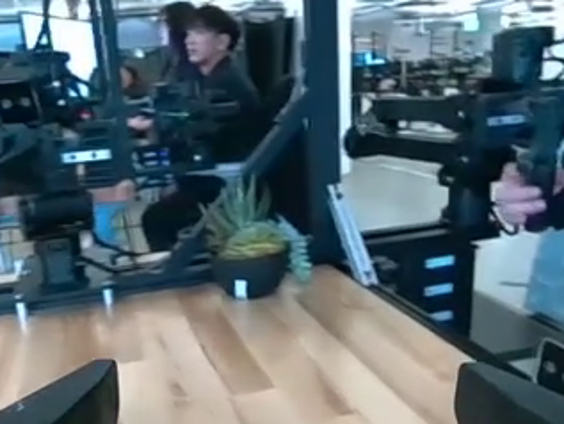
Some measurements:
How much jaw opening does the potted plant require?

About 109 mm

